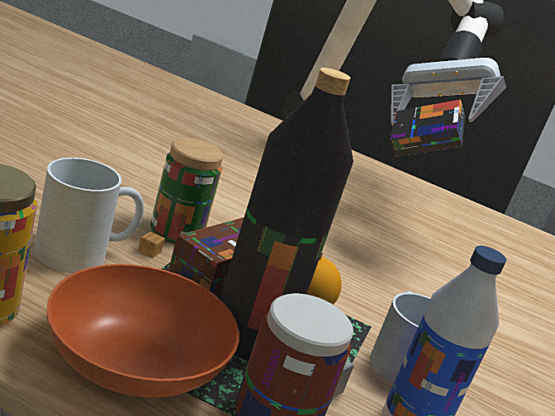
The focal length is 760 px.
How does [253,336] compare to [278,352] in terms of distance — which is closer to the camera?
[278,352]

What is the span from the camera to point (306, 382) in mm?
665

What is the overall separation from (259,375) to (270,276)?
0.376 feet

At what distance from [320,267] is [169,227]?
0.21 meters

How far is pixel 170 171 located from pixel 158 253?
0.10 m

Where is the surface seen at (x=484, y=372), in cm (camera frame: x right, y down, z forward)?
(25.0, 19.9, 91.7)

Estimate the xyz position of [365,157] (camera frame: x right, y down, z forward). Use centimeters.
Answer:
(17.5, -10.1, 151.0)

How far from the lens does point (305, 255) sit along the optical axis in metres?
0.76

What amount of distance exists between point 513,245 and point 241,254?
696 millimetres

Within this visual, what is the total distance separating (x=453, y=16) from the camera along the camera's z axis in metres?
1.21

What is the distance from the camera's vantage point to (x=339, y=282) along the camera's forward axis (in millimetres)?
903

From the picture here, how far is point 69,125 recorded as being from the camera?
123.6cm

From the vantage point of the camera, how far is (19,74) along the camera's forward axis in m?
1.38

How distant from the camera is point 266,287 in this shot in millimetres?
766

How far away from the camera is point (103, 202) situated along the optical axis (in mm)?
833

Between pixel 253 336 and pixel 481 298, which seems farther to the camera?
pixel 253 336

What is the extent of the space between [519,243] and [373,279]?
1.312ft

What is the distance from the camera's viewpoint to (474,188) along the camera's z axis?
2176 mm

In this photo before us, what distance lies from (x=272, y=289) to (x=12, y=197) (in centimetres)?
26.6

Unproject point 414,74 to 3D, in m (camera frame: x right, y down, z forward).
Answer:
(0.201, -0.197, 1.119)
